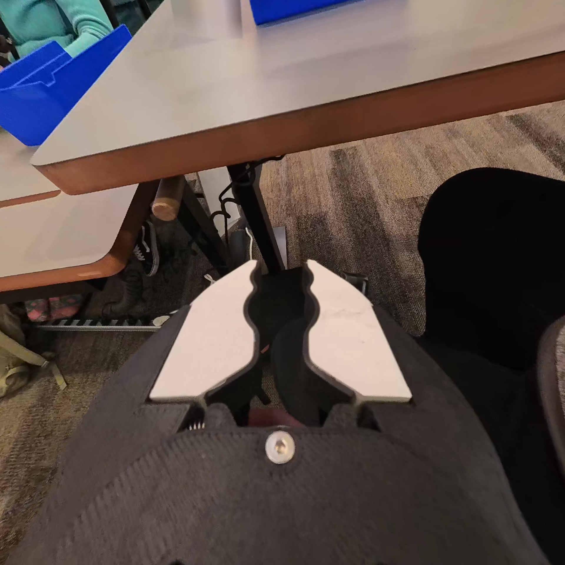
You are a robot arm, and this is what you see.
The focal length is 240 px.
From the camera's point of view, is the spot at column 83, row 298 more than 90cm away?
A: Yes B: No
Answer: A
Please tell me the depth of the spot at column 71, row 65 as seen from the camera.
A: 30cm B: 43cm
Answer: B
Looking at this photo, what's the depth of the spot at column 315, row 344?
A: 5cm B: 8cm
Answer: B
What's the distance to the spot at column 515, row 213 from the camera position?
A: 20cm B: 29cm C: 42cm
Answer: A
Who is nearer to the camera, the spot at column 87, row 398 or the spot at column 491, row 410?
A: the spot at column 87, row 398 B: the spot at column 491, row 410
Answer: B
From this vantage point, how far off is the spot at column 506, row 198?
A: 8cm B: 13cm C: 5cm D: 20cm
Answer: D
